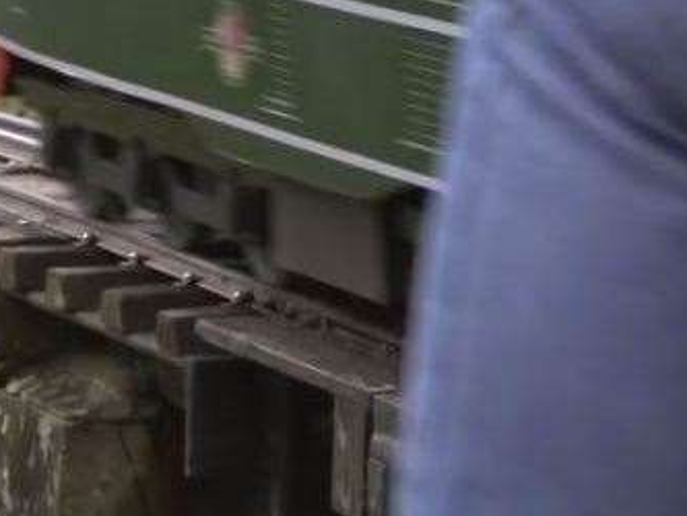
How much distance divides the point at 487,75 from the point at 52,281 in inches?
197

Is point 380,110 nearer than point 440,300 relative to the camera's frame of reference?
No

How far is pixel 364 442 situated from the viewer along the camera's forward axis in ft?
21.9

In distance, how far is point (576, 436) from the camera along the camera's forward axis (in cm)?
313

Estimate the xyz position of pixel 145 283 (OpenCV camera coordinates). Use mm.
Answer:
(-278, 36, 8150)

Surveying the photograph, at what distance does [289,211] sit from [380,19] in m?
0.59

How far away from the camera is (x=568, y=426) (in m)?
3.13

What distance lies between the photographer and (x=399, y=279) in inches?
281

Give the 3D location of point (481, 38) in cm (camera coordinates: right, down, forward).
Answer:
(8, -12, 321)

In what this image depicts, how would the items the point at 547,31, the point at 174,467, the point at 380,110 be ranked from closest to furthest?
the point at 547,31 → the point at 380,110 → the point at 174,467

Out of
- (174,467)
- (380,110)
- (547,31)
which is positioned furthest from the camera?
(174,467)

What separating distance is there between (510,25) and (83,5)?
524 centimetres

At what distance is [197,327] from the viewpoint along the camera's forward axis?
7.58 m

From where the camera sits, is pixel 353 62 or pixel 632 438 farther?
pixel 353 62

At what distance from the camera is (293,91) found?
290 inches

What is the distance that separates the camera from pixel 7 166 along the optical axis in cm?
995

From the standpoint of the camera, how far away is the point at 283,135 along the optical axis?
7.47m

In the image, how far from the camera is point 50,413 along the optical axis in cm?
822

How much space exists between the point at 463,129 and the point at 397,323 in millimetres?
4219

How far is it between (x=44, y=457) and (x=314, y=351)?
113 centimetres

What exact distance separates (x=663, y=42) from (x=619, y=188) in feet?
0.28

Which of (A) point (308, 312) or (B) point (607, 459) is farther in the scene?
(A) point (308, 312)

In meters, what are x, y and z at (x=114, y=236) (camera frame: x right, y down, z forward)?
(-0.34, -0.03, 8.60)
